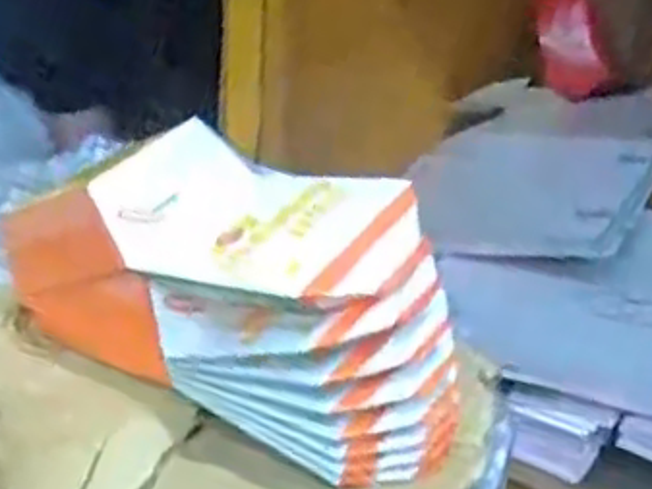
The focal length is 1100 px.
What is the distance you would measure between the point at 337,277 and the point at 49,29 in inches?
31.22

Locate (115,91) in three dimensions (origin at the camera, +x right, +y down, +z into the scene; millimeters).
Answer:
(-236, -171, 1216)

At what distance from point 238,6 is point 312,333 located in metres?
0.342

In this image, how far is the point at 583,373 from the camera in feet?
2.810

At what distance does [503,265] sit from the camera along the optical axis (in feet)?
3.052

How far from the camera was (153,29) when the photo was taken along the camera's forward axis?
1.234 m

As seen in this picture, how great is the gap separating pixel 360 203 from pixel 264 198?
5.3 centimetres

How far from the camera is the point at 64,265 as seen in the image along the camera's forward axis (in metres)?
0.550

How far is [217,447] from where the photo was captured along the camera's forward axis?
1.848 feet

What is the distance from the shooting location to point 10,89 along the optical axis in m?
1.159

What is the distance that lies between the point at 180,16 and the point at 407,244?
795mm

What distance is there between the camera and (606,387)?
84.5cm

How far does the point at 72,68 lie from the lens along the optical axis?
1.186 meters

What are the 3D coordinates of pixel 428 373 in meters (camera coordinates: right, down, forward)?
(0.048, 0.061, 0.530)

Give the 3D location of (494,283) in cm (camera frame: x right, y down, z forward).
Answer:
(13.7, 3.1, 91.4)

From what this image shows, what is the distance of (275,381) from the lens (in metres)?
0.523
